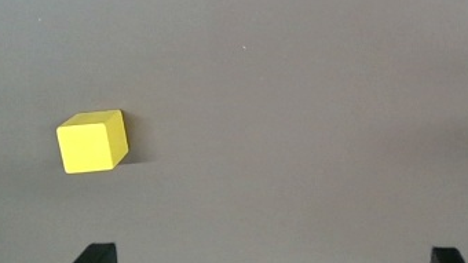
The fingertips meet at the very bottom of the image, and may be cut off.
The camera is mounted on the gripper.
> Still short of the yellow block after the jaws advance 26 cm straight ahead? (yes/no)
yes
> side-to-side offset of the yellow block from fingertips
Roughly 20.2 cm left.
